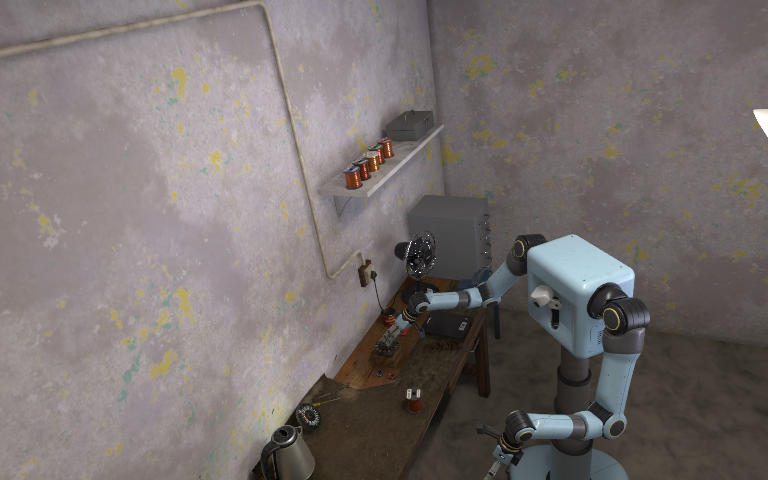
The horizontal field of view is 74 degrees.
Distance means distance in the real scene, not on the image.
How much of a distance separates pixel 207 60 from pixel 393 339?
4.082ft

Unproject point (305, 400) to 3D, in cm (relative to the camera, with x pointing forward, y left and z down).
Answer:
(217.0, 33.6, 68.7)

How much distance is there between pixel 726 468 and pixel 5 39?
3.19 m

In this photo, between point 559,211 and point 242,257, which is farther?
point 559,211

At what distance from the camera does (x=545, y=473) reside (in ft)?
7.45

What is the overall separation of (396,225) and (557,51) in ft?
4.25

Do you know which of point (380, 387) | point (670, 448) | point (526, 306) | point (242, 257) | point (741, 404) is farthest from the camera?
point (526, 306)

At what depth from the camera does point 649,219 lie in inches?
118.00

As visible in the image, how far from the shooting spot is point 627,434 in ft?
8.80

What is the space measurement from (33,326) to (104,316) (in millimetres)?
172

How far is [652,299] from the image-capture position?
323.3 cm

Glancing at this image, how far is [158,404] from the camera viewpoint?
4.879 feet

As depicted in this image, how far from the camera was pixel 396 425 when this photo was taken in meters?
2.00

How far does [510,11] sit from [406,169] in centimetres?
102.5

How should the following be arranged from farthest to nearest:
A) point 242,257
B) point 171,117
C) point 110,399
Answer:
point 242,257 > point 171,117 > point 110,399

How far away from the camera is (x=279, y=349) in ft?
6.51

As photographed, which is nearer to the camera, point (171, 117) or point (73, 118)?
point (73, 118)

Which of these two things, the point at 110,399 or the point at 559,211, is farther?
the point at 559,211

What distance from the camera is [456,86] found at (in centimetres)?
310.8

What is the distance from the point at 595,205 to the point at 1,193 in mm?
2918

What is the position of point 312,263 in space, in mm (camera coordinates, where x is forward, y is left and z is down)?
(2137, 301, 99)

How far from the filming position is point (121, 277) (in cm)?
134.2

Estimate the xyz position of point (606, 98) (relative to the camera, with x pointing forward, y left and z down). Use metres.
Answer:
(2.780, -1.219, -0.775)
